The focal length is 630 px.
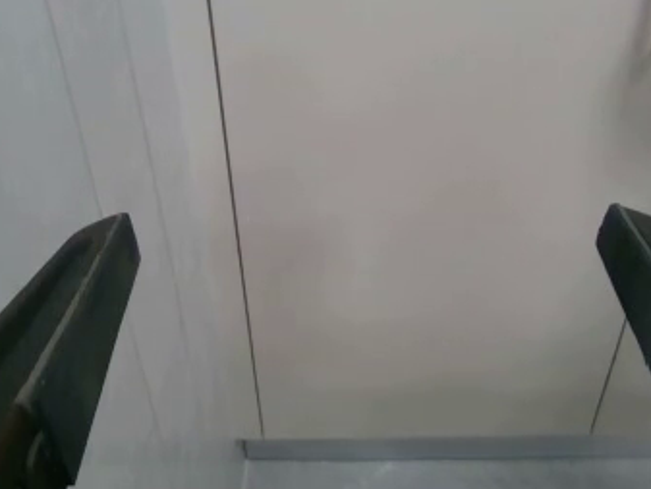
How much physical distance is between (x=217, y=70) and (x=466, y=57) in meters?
0.23

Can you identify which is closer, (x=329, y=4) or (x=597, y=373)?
(x=329, y=4)

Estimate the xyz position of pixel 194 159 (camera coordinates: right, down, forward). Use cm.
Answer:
(-13.1, -8.5, 63.3)

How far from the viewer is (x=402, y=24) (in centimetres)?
56.8

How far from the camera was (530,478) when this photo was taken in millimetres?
848

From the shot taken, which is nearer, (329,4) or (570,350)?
(329,4)

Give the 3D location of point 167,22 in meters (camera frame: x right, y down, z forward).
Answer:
(-0.140, -0.196, 0.560)

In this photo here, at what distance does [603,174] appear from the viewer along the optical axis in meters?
0.65

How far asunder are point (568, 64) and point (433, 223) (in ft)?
0.67

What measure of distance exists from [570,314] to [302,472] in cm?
40.6

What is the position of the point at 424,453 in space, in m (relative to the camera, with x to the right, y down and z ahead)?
(0.139, 0.295, 0.883)

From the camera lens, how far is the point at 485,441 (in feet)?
2.89

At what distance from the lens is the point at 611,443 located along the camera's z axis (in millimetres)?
886

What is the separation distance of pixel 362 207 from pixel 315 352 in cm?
21.4

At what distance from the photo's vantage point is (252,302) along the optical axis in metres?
0.74

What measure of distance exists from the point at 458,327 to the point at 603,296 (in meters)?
0.17

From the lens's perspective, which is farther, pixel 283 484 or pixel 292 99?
pixel 283 484

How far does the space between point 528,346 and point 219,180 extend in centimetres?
43.4

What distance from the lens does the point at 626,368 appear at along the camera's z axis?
80.5 centimetres

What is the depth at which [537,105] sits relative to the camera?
2.002 ft

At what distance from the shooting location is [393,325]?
76.3 centimetres
